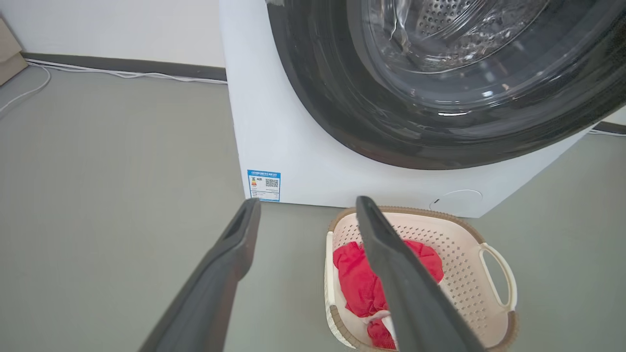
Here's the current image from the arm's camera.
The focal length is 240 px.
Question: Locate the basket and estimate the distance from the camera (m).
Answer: (459,253), 0.458 metres

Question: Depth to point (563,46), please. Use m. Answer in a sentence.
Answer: Point (563,46) sits about 0.284 metres away.

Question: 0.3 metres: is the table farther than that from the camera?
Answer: I can't find the table in this picture.

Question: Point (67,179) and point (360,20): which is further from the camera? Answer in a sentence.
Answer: I think point (67,179).

